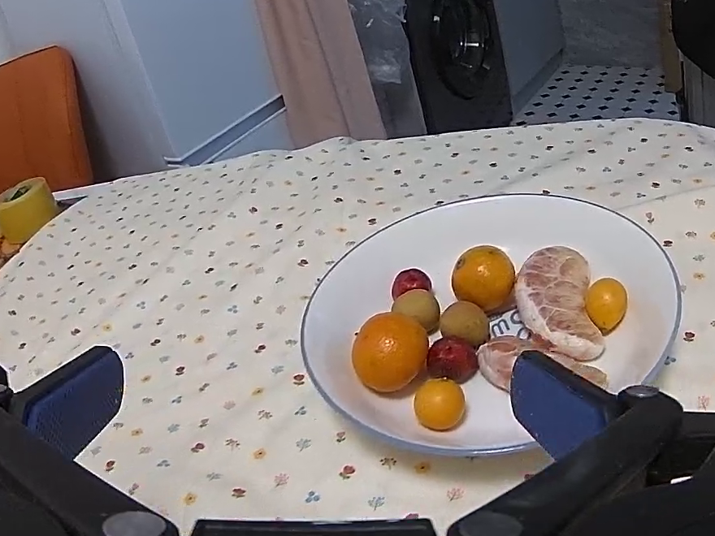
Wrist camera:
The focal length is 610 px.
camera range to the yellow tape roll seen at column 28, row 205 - 26 inches
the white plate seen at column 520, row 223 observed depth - 15 inches
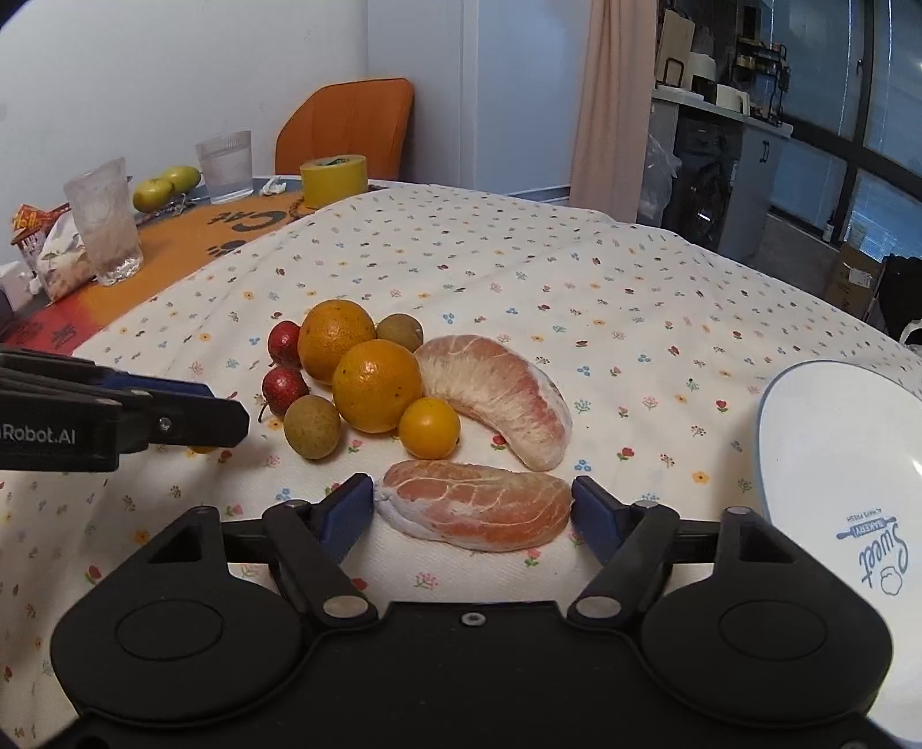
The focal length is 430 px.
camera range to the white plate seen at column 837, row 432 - 6 inches
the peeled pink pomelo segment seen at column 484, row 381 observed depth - 8 inches
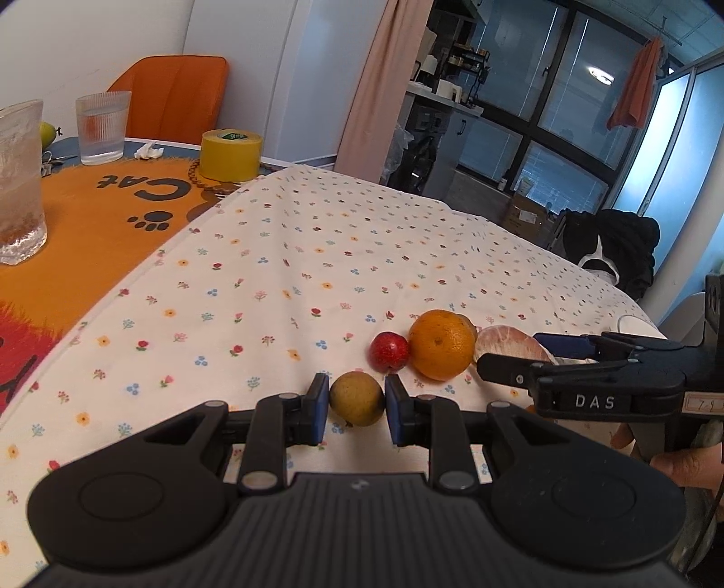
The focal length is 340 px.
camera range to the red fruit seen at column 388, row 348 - 8 inches
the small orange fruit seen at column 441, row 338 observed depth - 8 inches
